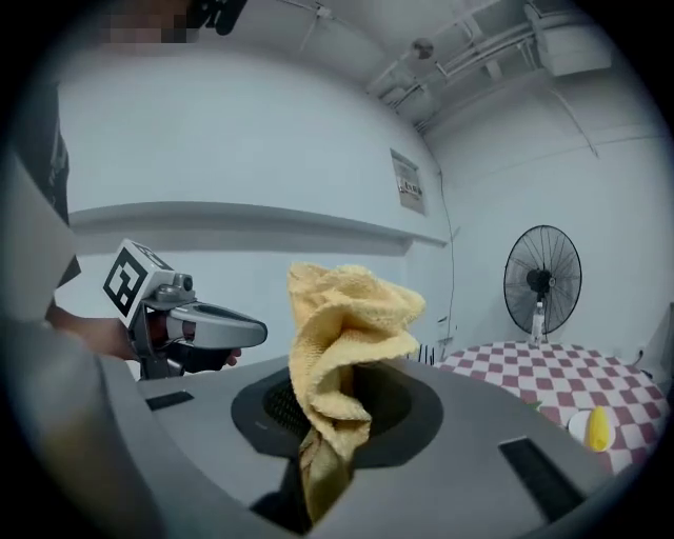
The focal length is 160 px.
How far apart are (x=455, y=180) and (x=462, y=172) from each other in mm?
137

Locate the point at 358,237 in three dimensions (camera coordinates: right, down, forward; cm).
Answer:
(13.7, -22.7, 108.1)

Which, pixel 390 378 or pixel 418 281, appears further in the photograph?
pixel 418 281

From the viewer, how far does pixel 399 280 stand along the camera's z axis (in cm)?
130.6

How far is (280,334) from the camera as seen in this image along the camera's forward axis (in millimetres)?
752

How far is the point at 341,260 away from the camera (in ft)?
3.26

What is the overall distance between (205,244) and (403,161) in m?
1.72

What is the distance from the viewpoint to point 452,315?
1.60m

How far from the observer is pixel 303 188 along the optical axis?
2.354 feet

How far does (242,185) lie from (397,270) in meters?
1.22

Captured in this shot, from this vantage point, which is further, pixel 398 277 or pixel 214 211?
pixel 398 277

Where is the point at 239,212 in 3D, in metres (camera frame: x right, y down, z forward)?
(-0.453, -0.266, 0.636)

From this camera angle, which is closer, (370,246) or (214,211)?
(214,211)

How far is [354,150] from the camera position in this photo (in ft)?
3.05

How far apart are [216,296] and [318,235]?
619mm

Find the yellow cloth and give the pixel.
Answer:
(342, 337)

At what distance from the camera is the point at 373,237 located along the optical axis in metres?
1.16

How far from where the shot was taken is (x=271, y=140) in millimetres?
637
